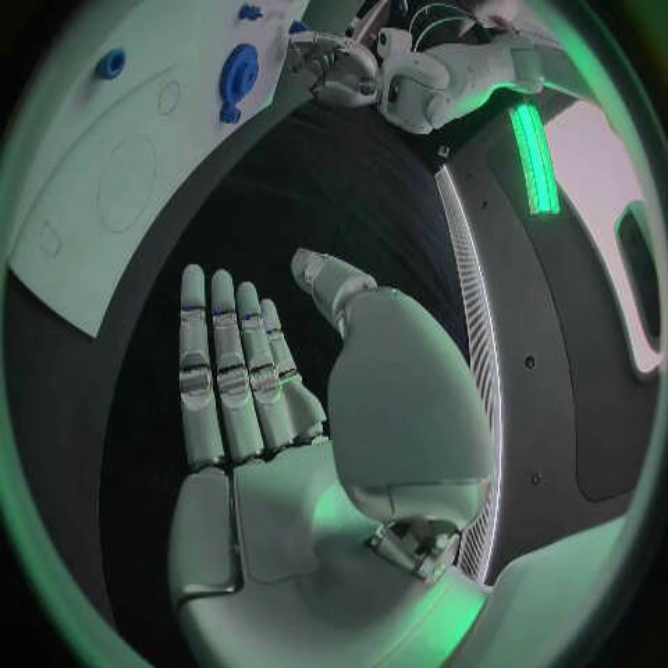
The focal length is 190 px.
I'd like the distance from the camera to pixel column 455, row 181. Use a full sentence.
From where the picture was taken, pixel column 455, row 181 is about 1.85 m away.
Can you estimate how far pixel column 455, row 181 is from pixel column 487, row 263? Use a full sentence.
The 3D distance between pixel column 487, row 263 and pixel column 455, row 181 comes to 1.13 m.
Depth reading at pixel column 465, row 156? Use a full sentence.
From where the picture was taken, pixel column 465, row 156 is about 1.66 m away.
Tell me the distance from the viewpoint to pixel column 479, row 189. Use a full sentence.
By my estimate, pixel column 479, row 189 is 1.51 m from the camera.
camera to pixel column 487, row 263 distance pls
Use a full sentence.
The distance from the camera to pixel column 487, row 263 is 1.43 m.
